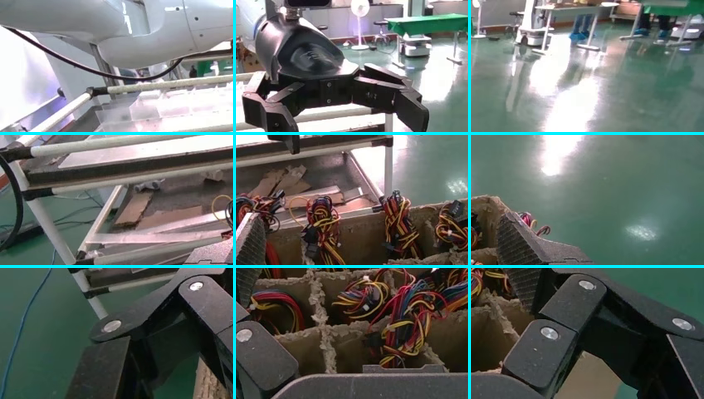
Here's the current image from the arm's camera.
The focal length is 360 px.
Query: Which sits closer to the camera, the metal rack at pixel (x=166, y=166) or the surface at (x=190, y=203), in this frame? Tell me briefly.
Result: The metal rack at pixel (x=166, y=166), I think.
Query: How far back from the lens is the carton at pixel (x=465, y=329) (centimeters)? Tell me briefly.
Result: It's about 40.2 cm away.
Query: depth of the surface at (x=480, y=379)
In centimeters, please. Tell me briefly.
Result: Maybe 6.5 cm.
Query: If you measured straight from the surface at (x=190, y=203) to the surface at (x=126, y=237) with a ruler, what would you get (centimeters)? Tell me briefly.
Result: 30.1 cm or so.
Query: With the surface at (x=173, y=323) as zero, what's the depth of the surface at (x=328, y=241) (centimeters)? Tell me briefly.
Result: By about 37.5 cm.
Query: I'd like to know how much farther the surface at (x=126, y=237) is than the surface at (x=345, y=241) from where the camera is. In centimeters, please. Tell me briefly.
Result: It's 76.7 cm farther away.
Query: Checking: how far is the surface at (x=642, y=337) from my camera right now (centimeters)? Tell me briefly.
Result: Looks like 8.7 cm.
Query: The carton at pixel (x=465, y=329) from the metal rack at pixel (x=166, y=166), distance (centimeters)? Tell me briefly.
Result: My estimate is 95.8 cm.
